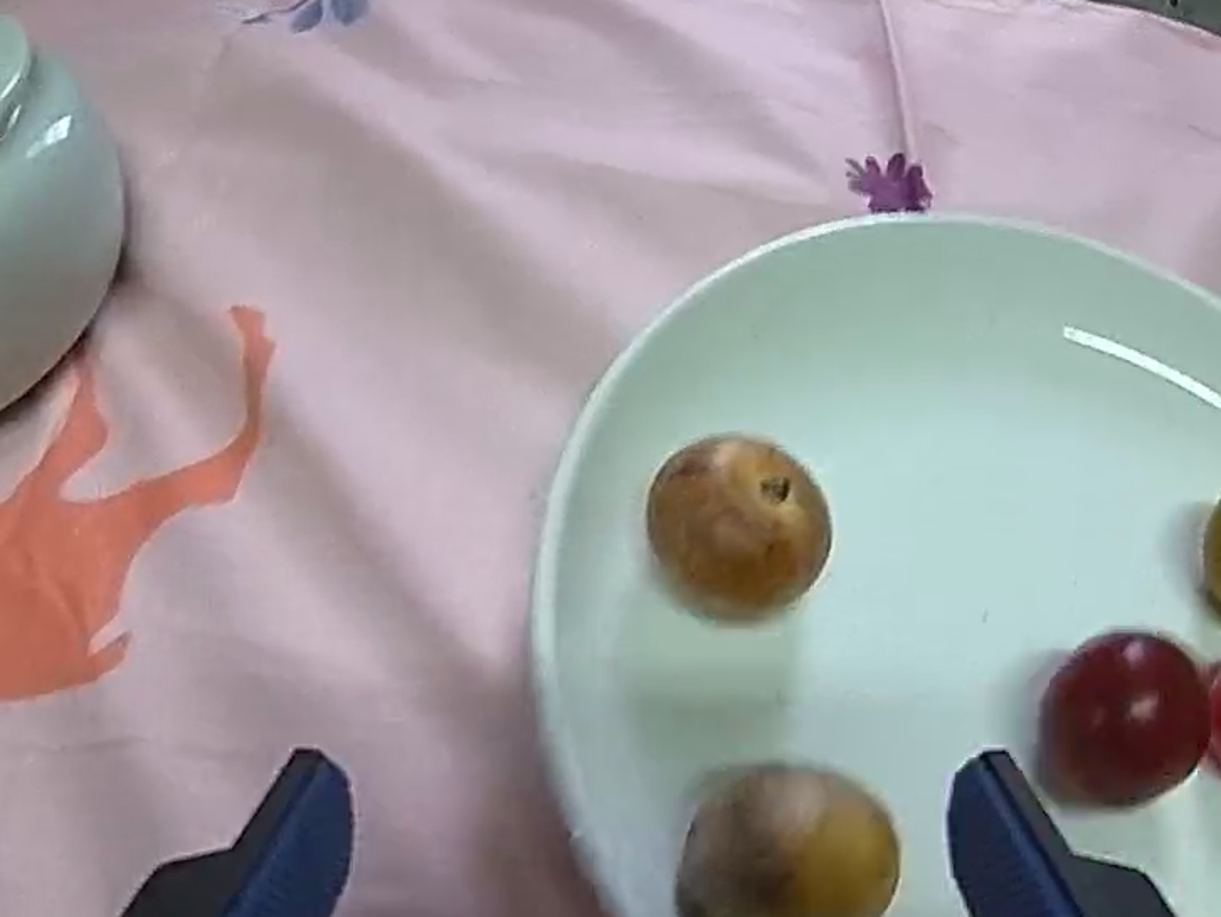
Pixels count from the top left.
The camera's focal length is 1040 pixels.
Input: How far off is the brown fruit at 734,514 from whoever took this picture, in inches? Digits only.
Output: 8.4
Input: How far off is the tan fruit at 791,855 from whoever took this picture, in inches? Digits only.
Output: 6.9
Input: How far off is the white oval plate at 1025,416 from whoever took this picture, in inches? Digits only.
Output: 10.9
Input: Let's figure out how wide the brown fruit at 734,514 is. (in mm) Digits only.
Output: 40
